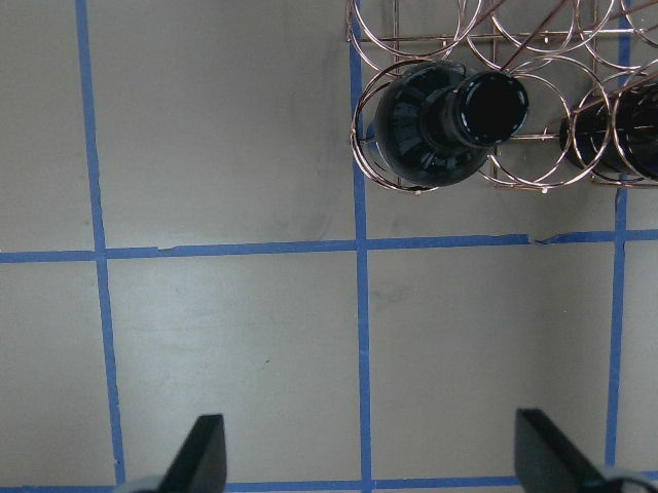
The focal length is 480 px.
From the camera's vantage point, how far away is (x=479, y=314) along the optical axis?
0.446 meters

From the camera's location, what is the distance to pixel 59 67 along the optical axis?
1.398 ft

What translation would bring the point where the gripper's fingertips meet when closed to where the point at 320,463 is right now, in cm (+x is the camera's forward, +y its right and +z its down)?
(30.8, -2.6, 15.7)

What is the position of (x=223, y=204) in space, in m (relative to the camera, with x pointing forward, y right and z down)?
(0.438, -0.103, -0.036)

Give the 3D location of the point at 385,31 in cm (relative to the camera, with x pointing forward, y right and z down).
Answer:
(41.7, 4.4, -18.6)

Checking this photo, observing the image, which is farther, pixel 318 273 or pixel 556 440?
pixel 318 273

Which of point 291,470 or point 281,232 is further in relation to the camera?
point 291,470

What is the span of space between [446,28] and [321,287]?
0.257 metres

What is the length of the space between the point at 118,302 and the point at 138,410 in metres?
0.109

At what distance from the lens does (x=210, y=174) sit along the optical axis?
435mm

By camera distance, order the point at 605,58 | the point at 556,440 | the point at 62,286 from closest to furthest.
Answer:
the point at 556,440
the point at 605,58
the point at 62,286

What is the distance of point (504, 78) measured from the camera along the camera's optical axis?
0.575 ft

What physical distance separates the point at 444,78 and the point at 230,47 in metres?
0.236

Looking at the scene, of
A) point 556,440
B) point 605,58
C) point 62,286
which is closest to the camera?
point 556,440

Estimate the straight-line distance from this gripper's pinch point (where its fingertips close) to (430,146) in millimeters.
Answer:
147

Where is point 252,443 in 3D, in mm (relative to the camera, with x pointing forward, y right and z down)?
(466, -81, 196)

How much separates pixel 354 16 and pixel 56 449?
50.3 centimetres

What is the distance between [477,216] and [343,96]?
16.3 cm

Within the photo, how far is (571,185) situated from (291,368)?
0.310 meters

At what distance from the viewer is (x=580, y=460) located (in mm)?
113

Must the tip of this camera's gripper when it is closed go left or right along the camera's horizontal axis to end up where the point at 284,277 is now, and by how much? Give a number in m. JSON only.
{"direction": "left", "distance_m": 0.059}

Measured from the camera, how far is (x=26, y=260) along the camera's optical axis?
44.8cm

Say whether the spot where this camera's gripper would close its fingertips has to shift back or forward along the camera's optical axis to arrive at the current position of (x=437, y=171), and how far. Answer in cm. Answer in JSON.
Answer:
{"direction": "forward", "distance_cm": 10.5}

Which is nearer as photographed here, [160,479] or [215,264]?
[215,264]

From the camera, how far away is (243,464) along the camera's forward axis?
469 mm

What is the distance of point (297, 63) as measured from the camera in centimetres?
42.2

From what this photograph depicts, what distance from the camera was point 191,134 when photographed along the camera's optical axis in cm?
43.1
